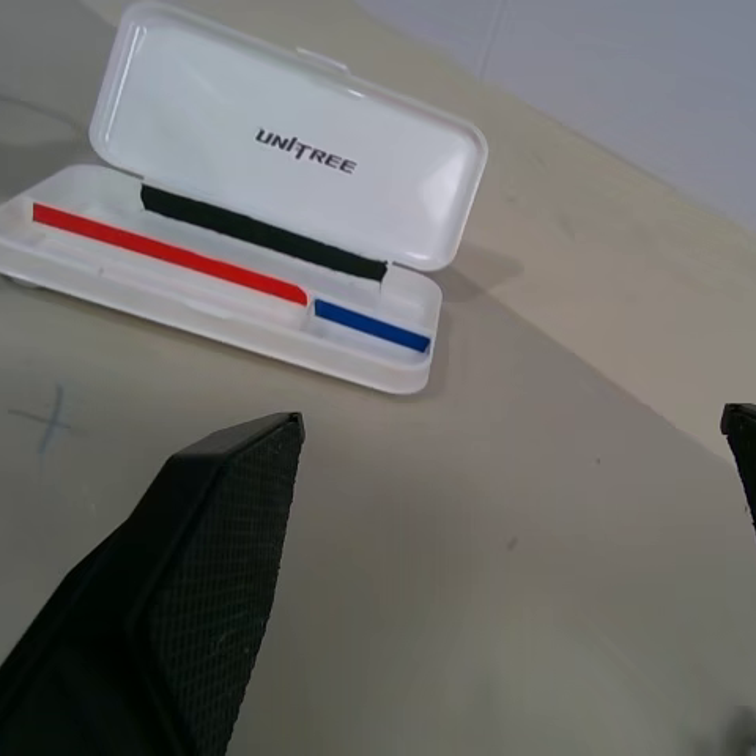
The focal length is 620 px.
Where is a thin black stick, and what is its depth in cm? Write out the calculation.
Pixel: (263, 235)
Endpoints: (140, 195), (383, 273)
Size in the image = √((383 - 140)² + (273 - 195)²) = 255 px
Real size ≈ 12.2 cm
Distance = focal length × real size / size in the image = 620 × 12.2 / 255 = 29.7 cm
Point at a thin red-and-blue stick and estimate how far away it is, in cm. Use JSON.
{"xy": [230, 274], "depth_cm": 28.4}
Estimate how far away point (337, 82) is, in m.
0.307
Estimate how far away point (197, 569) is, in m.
0.064
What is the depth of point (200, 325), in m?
0.264
